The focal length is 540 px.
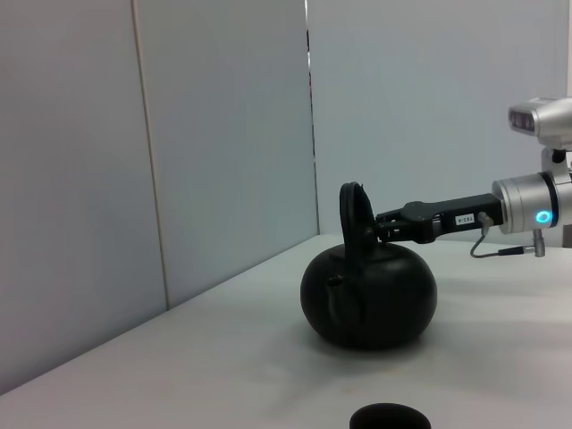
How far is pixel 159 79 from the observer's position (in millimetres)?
643

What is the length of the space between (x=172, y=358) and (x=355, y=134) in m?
0.544

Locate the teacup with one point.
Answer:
(389, 416)

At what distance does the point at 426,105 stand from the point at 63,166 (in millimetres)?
569

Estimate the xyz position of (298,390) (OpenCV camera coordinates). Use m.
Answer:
(0.015, 0.145, 0.458)

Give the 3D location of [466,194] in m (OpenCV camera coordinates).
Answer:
(0.295, -0.036, 0.868)

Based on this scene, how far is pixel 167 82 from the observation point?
65.5cm

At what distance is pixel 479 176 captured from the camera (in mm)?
853

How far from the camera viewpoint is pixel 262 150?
83.4 cm

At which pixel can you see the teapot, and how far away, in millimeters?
(368, 296), 485 millimeters

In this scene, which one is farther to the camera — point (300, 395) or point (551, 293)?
point (551, 293)

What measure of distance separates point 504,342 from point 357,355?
137 millimetres

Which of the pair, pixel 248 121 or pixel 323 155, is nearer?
pixel 248 121

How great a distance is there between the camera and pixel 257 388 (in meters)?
0.465

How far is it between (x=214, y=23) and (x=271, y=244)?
341 millimetres

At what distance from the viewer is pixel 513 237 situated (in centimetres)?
84.7

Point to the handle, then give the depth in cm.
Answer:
(355, 210), 51.1 cm

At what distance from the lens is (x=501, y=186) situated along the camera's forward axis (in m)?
0.527

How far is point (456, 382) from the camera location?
1.472 feet

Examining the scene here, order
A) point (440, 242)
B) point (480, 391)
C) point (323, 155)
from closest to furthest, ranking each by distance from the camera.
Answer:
point (480, 391) → point (440, 242) → point (323, 155)
